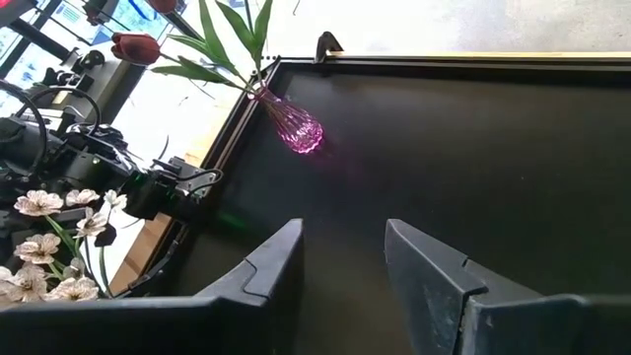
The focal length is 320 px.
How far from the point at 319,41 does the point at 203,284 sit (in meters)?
0.510

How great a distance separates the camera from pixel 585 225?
1.109ft

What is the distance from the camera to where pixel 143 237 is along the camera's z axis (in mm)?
711

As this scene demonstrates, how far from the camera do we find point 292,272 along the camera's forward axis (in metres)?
0.075

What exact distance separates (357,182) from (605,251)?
0.989ft

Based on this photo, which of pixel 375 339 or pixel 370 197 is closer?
pixel 375 339

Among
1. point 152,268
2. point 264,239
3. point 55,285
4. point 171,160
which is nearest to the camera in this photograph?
point 55,285

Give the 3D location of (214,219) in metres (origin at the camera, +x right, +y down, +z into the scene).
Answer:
(-0.214, 0.082, 0.635)

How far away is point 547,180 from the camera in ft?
1.223

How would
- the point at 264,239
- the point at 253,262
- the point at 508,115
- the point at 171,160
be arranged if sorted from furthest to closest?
1. the point at 171,160
2. the point at 264,239
3. the point at 508,115
4. the point at 253,262

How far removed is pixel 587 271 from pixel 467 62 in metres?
0.313

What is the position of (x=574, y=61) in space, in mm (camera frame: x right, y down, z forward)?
(319, -147, 401)

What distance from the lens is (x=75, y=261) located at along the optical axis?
368mm

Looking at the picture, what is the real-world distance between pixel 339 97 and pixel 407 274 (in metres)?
0.544

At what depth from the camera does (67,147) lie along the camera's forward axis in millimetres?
446

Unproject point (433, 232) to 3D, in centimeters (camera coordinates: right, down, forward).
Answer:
(14.4, 7.0, 41.3)

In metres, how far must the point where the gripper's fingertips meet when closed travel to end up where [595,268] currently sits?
0.346

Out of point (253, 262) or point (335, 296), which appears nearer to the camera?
point (253, 262)

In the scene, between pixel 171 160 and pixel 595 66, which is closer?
pixel 595 66

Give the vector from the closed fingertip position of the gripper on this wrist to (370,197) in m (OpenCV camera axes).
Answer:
(0.061, 0.011, 0.370)

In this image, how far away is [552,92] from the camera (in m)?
0.411

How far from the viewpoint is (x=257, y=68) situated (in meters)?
0.450

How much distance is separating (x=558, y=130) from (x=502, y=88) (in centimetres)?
9.6

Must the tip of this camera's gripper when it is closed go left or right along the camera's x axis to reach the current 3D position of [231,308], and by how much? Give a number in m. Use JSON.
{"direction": "left", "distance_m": 0.021}

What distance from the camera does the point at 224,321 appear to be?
0.116 ft

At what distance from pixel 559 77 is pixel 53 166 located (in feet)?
2.211

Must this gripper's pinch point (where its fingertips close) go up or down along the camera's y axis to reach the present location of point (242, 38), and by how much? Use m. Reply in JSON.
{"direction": "up", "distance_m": 0.196}
